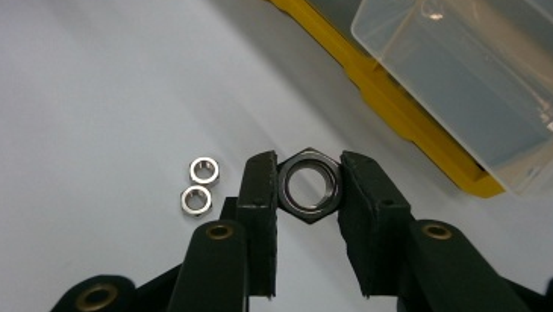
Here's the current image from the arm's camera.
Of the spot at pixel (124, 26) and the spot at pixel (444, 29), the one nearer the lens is the spot at pixel (444, 29).
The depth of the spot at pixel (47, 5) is twenty-eight centimetres.
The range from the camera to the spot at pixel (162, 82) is twenty-seven centimetres.
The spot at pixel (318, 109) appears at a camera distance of twenty-eight centimetres.
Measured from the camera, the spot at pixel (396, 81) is twenty-seven centimetres away.
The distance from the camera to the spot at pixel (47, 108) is twenty-five centimetres.
